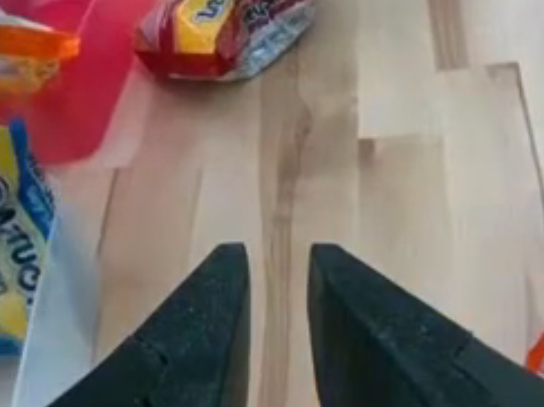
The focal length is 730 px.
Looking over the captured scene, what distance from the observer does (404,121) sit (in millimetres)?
396

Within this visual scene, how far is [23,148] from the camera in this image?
32.4 centimetres

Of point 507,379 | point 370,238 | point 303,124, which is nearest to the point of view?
point 507,379

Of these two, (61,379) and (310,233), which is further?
(310,233)

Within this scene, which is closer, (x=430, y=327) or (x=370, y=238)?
(x=430, y=327)

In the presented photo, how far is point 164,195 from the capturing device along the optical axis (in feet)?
1.334

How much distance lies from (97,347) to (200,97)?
169 millimetres

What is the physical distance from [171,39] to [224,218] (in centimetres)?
11.4

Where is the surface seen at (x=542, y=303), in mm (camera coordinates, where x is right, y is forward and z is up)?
(113, 319, -41)

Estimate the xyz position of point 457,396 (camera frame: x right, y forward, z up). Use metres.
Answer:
(0.016, 0.065, -0.016)

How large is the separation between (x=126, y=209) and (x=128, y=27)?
0.134m

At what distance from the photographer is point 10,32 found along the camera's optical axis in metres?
0.363

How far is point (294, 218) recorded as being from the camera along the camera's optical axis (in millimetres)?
376

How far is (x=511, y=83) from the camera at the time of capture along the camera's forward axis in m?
0.393

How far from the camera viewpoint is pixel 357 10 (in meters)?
0.458

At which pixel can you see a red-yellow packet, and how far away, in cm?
[3,52], 36.6 cm

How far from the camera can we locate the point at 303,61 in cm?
44.4

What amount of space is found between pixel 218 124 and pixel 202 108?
19 mm
